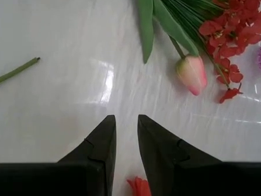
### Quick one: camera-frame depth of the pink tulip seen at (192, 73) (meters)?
In this image, the depth of the pink tulip seen at (192, 73) is roughly 0.206 m.

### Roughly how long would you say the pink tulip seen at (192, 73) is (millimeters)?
Physically, the pink tulip seen at (192, 73) is about 46 mm in length.

